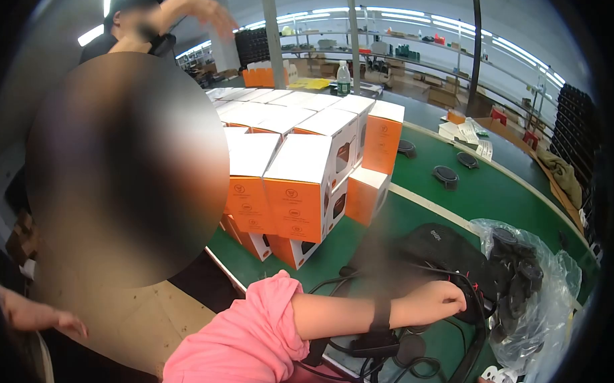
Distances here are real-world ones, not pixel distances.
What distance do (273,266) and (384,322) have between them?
0.24 m

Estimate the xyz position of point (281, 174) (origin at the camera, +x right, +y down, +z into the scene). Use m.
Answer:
(-0.027, -0.018, 0.215)

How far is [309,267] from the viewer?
0.39 meters

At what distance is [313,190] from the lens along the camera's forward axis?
0.693ft

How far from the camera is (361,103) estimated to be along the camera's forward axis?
36.9 cm

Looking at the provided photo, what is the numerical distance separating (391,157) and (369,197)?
0.284 ft

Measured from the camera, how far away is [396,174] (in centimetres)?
55.9

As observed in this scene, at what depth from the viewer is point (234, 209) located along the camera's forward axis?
25.8 centimetres

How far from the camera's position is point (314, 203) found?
0.729 ft

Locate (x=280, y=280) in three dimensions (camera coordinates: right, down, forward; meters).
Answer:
(-0.034, 0.119, 0.254)

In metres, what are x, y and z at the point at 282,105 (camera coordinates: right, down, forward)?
(-0.046, -0.170, 0.377)

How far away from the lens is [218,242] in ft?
1.41

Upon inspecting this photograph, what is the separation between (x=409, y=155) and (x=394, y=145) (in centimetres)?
34.5

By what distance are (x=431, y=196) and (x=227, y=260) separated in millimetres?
522

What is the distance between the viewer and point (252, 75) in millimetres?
1340

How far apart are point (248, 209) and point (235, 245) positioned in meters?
0.21

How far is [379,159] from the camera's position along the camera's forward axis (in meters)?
0.36

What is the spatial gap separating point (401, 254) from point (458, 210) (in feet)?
0.87
